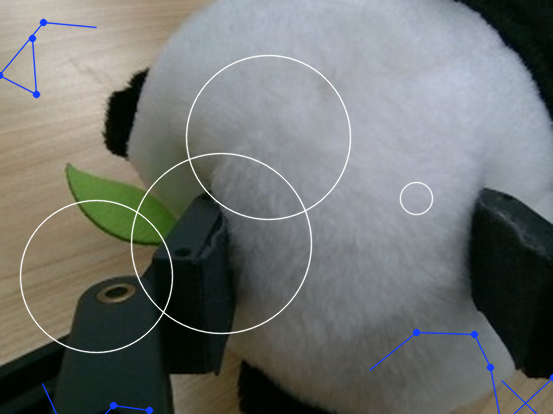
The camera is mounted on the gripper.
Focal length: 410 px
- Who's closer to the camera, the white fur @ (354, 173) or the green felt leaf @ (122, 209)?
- the white fur
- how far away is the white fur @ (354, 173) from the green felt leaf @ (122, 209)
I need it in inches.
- 4.6 inches
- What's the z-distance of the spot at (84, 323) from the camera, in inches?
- 2.5 inches
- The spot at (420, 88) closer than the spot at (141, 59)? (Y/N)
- Y
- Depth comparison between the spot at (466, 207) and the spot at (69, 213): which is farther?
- the spot at (69, 213)
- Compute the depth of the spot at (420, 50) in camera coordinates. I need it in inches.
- 4.1 inches
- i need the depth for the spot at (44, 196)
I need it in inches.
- 7.1 inches
